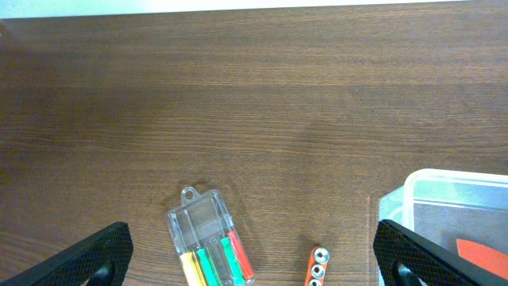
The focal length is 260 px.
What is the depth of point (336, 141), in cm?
33.8
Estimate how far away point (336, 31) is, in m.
0.397
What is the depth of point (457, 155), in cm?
31.7
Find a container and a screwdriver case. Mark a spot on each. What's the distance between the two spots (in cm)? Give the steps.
Container: at (448, 205), depth ≈ 29.8 cm
Screwdriver case: at (214, 259), depth ≈ 29.8 cm
Offset in the image plane ≈ 28.0 cm
Depth offset = 29.8 - 29.8 = 0.0 cm
Total distance = sqrt(offset in the image plane^2 + depth offset^2) = sqrt(28.0^2 + 0.0^2) = 28.0 cm
